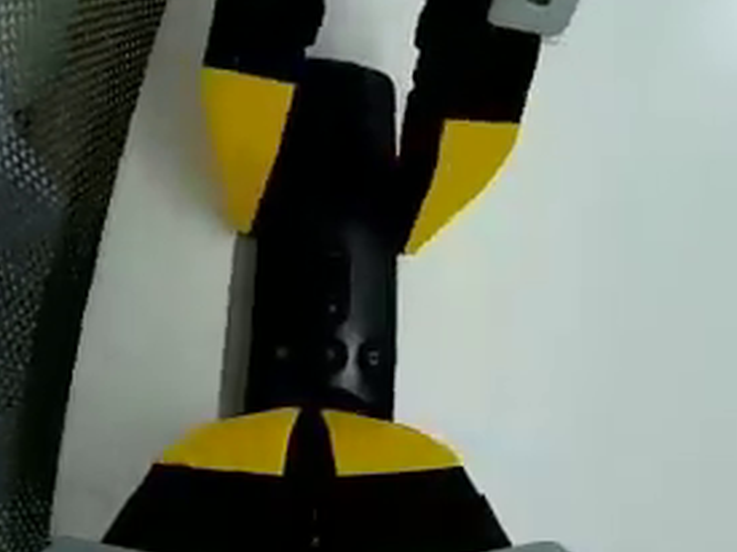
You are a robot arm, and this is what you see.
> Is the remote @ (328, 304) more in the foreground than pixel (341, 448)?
no
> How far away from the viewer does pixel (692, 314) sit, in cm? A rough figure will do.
21cm
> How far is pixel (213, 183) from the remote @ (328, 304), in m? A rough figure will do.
0.05m
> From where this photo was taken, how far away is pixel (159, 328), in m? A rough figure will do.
0.14m
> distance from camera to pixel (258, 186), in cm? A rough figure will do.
14cm
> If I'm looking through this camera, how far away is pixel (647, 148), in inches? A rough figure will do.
9in
